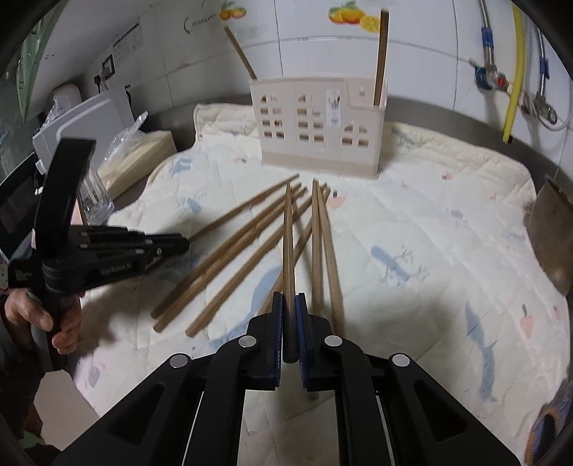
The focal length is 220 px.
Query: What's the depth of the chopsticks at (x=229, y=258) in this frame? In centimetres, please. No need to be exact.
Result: 20
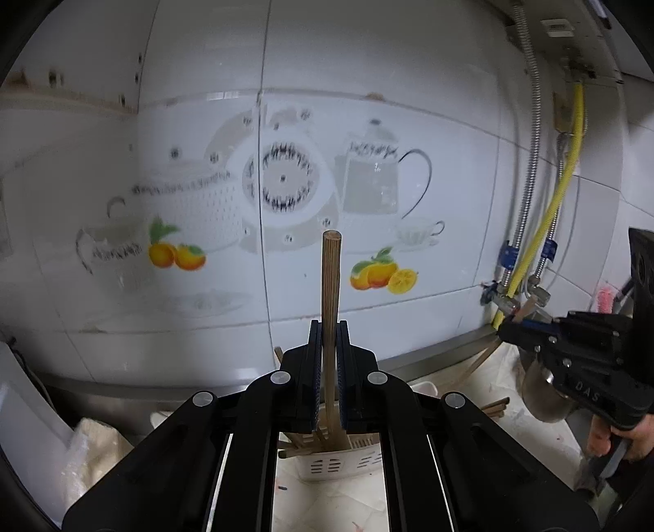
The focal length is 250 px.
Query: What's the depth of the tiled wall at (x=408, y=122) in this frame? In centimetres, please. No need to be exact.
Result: 22
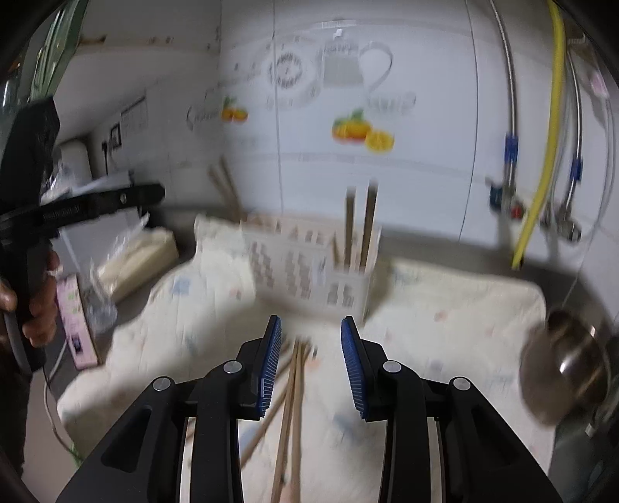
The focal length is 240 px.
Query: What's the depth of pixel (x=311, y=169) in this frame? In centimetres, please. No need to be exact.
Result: 37
